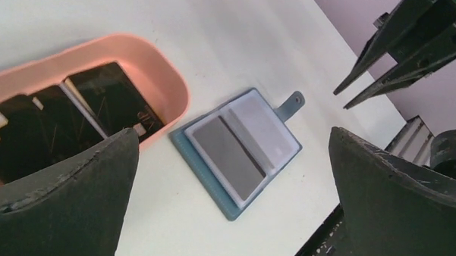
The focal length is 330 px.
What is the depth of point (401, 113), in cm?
76.2
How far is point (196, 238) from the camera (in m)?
0.29
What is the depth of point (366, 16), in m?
0.75
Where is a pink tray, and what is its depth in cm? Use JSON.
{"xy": [155, 76], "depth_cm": 33.0}
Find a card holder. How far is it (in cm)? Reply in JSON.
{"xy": [238, 113], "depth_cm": 39.0}
